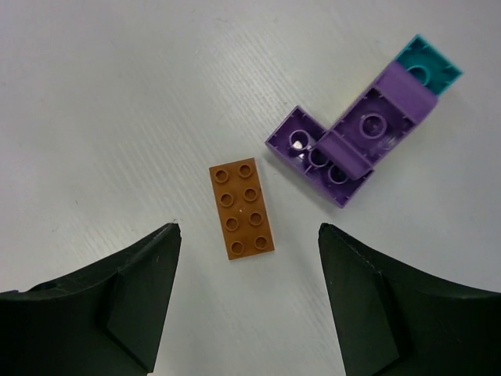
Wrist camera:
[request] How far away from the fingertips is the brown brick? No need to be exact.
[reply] 2 inches
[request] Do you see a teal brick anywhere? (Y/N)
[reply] Y
